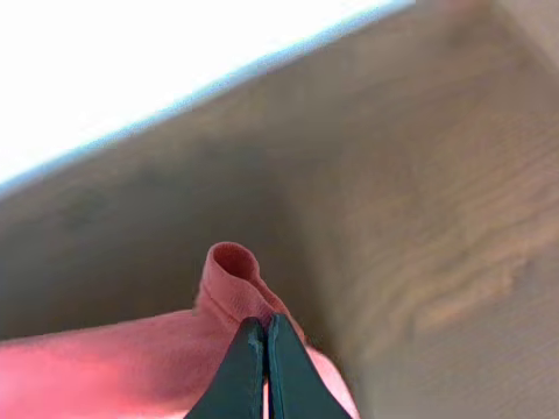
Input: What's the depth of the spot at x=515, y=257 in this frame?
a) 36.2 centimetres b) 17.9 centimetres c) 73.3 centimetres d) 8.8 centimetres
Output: a
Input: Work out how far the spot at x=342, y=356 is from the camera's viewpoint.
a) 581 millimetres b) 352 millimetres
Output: b
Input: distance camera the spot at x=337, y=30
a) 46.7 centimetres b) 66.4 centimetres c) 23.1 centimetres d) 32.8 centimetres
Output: a
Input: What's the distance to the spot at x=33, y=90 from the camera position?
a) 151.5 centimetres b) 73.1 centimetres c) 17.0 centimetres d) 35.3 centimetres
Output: d
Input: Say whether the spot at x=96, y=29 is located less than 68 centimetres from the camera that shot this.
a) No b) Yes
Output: b
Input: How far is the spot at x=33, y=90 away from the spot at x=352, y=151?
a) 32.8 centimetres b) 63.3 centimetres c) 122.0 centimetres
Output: a
